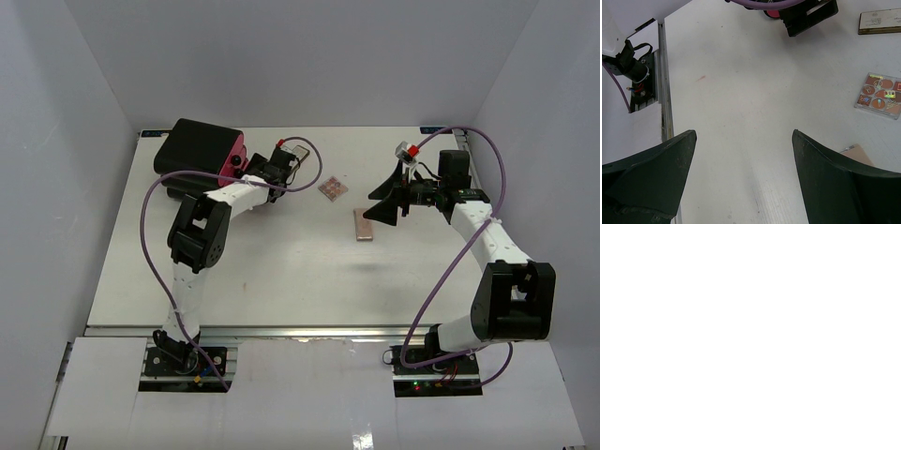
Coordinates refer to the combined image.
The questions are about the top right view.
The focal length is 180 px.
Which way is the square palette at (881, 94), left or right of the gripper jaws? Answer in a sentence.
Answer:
To reach the square palette at (881, 94), the hand has to go right.
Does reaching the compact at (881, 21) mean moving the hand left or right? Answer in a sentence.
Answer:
For alignment with the compact at (881, 21), the direction of travel is right.
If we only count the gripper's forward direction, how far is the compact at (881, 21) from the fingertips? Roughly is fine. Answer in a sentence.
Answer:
Counting only the direction the gripper points, the compact at (881, 21) is ahead of the jaw tips by 0.29 m.
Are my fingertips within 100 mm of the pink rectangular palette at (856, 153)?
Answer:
no
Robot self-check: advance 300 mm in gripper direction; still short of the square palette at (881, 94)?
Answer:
no
